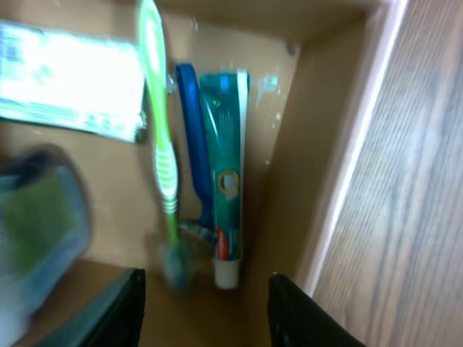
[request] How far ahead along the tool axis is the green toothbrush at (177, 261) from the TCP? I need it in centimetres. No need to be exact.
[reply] Approximately 10 cm.
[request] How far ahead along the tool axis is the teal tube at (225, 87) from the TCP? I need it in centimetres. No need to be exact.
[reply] Approximately 13 cm.
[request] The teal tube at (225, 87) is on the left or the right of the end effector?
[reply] Pretty sure it's right.
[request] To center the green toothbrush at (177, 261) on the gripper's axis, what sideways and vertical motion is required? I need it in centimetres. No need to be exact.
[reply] It's 2 cm to the left and 8 cm down in the gripper's frame.
